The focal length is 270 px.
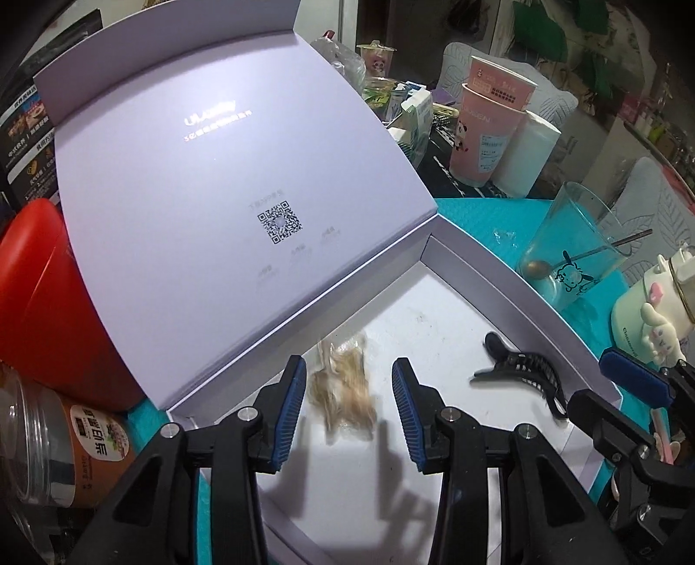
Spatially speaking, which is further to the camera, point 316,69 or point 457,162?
point 457,162

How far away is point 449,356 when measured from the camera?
0.610 ft

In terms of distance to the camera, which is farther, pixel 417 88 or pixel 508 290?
pixel 417 88

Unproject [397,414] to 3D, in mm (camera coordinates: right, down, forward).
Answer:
(34, 80, 163)

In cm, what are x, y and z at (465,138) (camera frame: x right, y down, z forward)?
(15.0, -19.5, 26.9)

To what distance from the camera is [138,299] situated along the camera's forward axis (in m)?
0.103

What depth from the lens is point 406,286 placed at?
0.215 metres

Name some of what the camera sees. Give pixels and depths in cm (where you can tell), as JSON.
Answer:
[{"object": "box lid", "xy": [226, 183], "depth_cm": 12.5}, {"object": "open white box", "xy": [513, 278], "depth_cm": 16.4}, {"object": "red container", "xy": [47, 304]}, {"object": "blurred tan hair clip", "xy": [342, 391], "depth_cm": 16.9}, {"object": "clear jar", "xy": [52, 443]}]

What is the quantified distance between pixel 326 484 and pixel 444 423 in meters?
0.111

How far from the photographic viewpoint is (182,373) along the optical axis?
0.359ft

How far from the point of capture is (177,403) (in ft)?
0.351

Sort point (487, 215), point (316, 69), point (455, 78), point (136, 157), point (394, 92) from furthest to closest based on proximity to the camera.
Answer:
point (455, 78), point (394, 92), point (487, 215), point (316, 69), point (136, 157)

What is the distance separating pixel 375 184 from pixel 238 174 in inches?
3.37

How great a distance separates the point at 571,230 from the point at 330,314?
7.62 inches

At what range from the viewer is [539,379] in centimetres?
16.1

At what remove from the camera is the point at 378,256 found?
0.528 feet

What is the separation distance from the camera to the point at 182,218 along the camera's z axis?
11.4 centimetres

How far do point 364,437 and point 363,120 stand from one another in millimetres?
219
